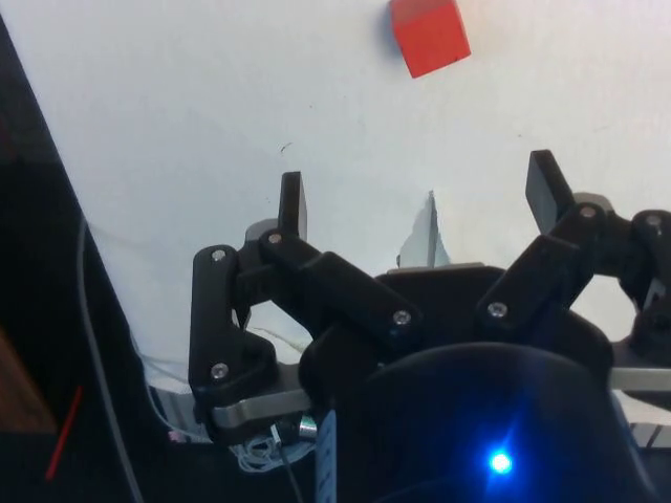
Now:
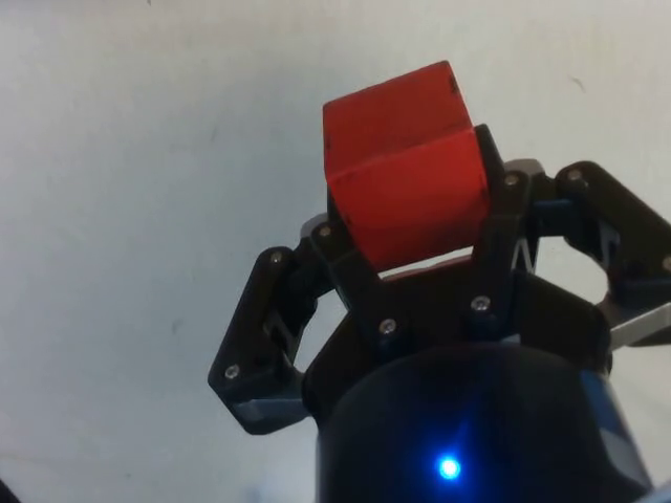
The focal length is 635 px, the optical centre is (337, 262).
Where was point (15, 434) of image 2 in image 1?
[129, 224]
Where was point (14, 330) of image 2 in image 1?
[156, 129]
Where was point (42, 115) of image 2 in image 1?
out of view
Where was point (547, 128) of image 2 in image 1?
[621, 15]
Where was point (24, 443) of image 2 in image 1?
[134, 234]
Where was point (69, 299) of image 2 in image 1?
[208, 107]
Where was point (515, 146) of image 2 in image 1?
[593, 26]
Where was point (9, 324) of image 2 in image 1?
[154, 122]
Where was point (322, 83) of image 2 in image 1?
out of view
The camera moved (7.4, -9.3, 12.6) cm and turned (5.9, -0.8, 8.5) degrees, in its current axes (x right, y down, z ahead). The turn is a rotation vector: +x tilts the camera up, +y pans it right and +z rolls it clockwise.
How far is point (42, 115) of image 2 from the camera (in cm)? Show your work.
In image 1: out of view, so can't triangulate
Estimated depth ≈ 39.5 cm
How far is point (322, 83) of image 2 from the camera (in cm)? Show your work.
In image 1: out of view, so can't triangulate
Estimated depth ≈ 38.9 cm
